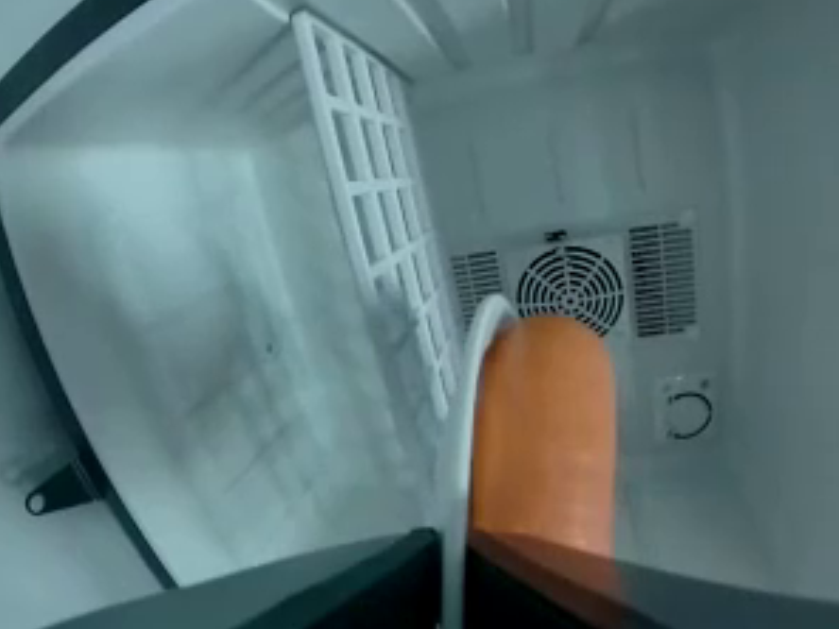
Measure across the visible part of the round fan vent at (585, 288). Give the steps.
Real size ≈ 8.0 cm
Edge pixels: (523, 274), (622, 297)
Apparent size = √((622 − 523)² + (297 − 274)²) = 102 px
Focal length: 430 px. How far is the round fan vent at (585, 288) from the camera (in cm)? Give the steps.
Depth = focal length × real size ÷ apparent size = 430 × 8.0 ÷ 102 = 33.7 cm
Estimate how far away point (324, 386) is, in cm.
39.6
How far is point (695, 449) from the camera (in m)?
0.344
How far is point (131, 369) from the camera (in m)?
0.225
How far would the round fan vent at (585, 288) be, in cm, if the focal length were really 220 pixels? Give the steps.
Depth = focal length × real size ÷ apparent size = 220 × 8.0 ÷ 102 = 17.3 cm
